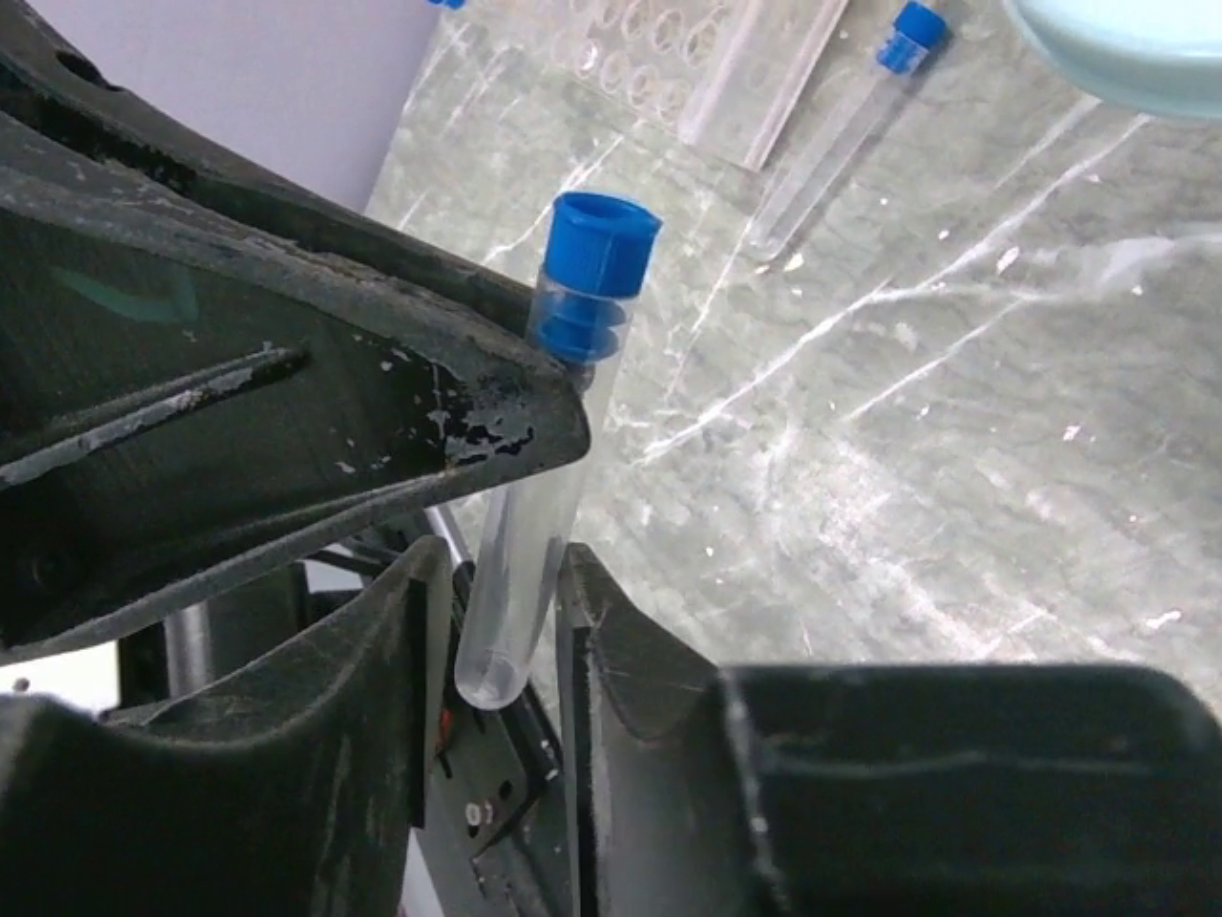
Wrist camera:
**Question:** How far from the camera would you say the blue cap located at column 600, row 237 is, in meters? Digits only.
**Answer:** 0.096

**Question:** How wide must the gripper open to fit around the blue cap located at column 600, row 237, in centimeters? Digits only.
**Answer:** 1.2

